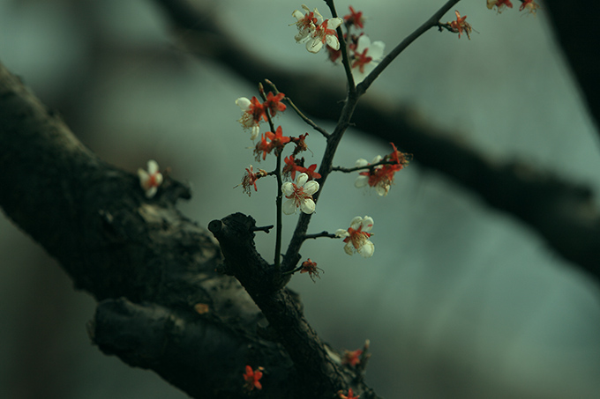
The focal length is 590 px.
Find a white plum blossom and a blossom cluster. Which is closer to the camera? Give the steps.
White plum blossom: pixel (316, 29), depth ≈ 30.6 cm
Blossom cluster: pixel (358, 47), depth ≈ 38.0 cm
Compare the depths: 30.6 < 38.0
Closer to the camera: white plum blossom
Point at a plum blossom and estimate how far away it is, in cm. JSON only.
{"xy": [381, 171], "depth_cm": 34.1}
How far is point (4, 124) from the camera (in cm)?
52.0
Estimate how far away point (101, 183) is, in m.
0.51
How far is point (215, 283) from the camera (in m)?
0.46
